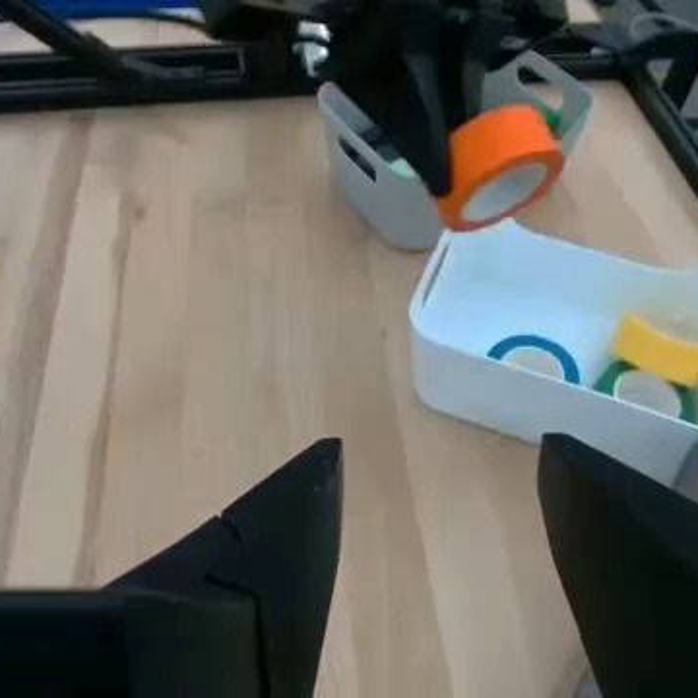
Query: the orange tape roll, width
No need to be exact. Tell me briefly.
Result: Close to 5 cm.
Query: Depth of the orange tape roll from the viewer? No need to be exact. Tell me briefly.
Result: The camera is 27 cm from the orange tape roll.
